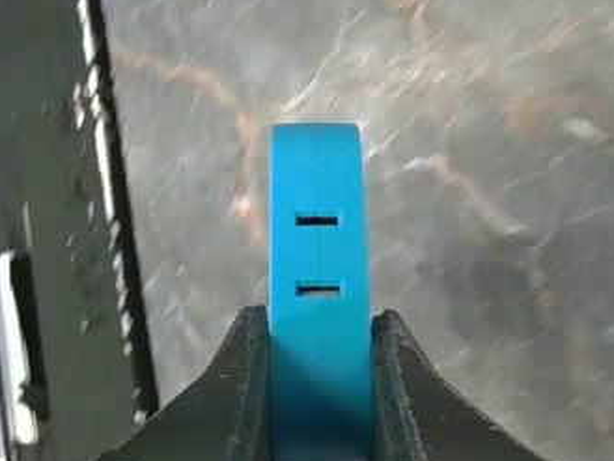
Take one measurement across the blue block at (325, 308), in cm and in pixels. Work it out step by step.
Actual span ≈ 1.6 cm
Opposite edges: (269, 310), (368, 308)
Span in pixels = √((368 - 269)² + (310 - 308)²) = 99 px
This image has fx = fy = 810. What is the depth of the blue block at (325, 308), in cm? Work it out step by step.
Depth = focal length × actual span / span in pixels = 810 × 1.6 / 99 = 13.1 cm
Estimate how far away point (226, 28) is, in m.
0.264
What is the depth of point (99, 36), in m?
0.284
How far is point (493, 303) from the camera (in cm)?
22.9
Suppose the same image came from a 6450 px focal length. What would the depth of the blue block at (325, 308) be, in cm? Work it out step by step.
Depth = focal length × actual span / span in pixels = 6450 × 1.6 / 99 = 104.2 cm
